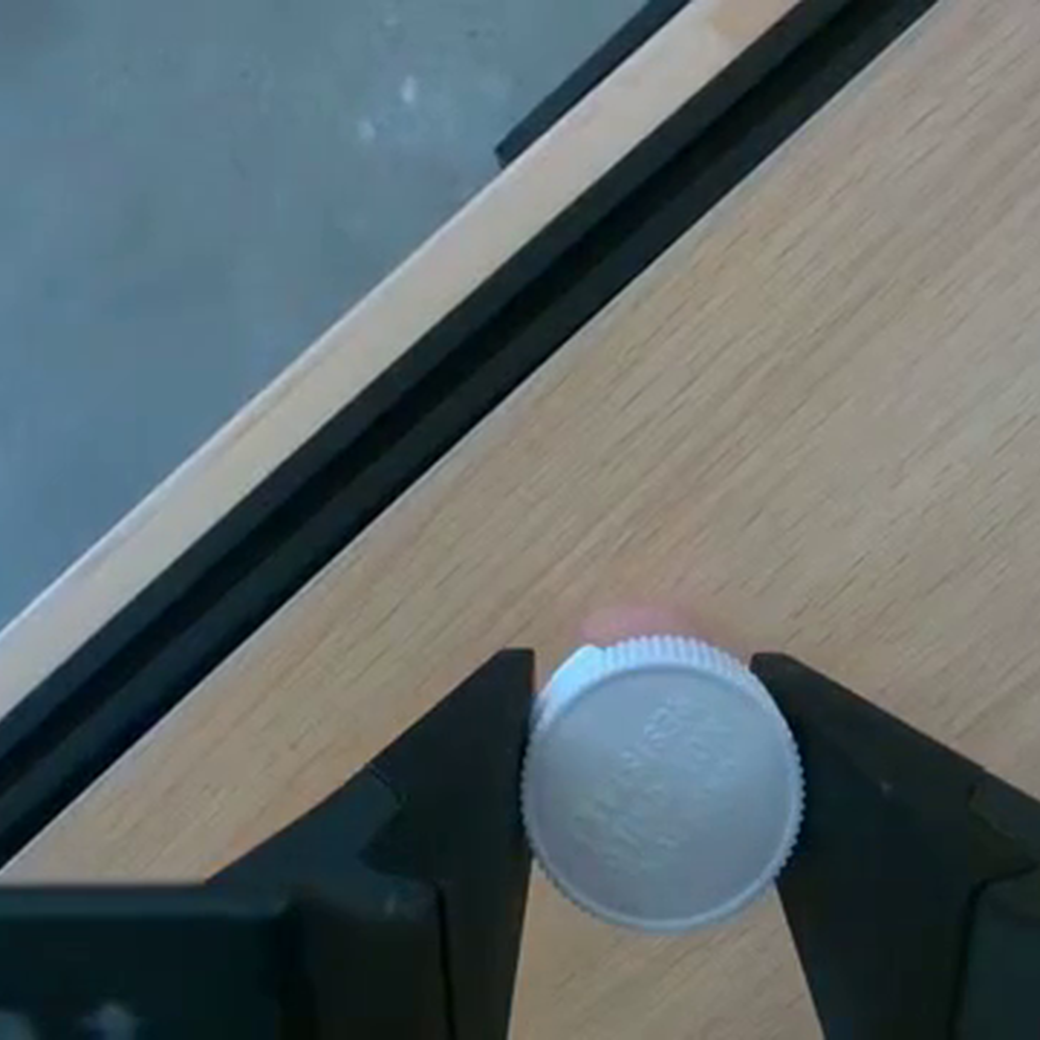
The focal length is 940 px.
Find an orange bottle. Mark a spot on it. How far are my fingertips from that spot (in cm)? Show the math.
Where the fingertips would meet: at (646, 692), depth ≈ 11.0 cm
Orange bottle: at (660, 787), depth ≈ 8.6 cm
Ahead = object depth - fingertip depth = 8.6 - 11.0 = -2.4 cm
Right of the fingertips ≈ -0.1 cm
Down from the fingertips ≈ 0.5 cm
Total distance = √(ahead² + right² + down²) = √((-2.4)² + (-0.1)² + 0.5²) = 2.5 cm
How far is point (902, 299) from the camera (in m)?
0.143
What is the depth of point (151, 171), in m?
1.153
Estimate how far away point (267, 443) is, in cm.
19.6
